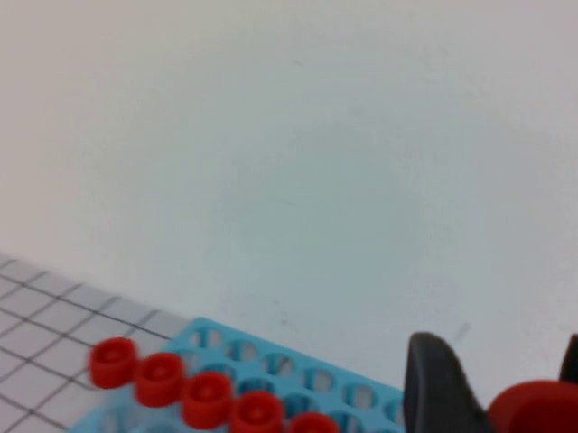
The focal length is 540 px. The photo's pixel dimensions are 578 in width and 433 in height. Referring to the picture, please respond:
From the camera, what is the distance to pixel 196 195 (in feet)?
1.37

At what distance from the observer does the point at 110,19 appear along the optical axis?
0.40m

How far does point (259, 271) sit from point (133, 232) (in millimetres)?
117

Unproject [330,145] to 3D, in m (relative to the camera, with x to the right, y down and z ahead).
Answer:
(0.032, -0.052, 0.360)

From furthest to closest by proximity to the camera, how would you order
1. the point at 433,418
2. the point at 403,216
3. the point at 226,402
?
the point at 403,216 → the point at 226,402 → the point at 433,418

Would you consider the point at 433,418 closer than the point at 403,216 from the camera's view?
Yes

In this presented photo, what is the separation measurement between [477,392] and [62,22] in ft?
1.33

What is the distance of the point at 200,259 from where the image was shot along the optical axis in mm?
437

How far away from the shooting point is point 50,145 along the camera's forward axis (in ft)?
1.51

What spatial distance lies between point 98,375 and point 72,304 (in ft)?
0.68

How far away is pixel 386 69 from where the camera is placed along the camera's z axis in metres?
0.33

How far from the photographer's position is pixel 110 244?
47.5 centimetres

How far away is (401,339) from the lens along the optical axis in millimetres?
391

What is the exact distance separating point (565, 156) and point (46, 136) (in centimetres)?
38.6

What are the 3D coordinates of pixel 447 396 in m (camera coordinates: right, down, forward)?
(0.026, 0.027, 0.086)

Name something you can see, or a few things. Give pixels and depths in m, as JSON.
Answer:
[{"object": "rack", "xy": [272, 362], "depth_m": 0.408}]

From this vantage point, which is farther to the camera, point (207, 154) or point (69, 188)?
point (69, 188)

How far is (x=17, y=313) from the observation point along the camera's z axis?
48.7cm
